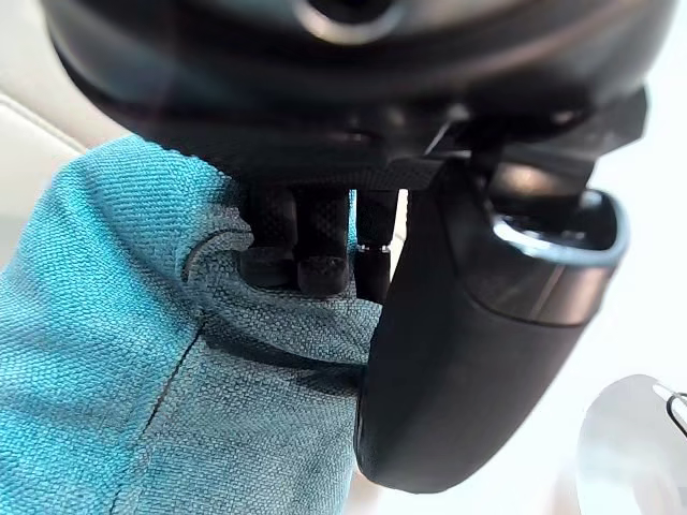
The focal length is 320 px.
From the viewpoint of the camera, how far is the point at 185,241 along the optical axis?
79 mm

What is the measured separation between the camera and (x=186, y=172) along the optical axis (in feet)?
0.274

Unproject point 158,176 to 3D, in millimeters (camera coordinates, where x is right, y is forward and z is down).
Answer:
(-53, 85, -26)

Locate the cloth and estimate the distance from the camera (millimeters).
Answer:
[267, 322], 87 millimeters

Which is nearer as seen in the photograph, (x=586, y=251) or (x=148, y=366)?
(x=586, y=251)

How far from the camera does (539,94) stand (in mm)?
42

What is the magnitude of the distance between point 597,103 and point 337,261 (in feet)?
0.211

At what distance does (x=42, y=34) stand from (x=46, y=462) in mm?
377

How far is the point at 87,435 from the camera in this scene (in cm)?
7.7

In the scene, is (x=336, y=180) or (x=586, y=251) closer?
(x=586, y=251)

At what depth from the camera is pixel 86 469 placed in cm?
7.5

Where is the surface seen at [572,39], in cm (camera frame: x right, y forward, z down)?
(2.5, 3.6, -2.7)

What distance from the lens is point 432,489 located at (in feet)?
0.242

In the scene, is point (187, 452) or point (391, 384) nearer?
point (391, 384)

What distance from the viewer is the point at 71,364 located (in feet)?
0.264

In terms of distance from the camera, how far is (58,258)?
85mm

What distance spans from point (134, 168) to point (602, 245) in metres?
0.109

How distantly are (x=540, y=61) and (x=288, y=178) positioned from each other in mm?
49
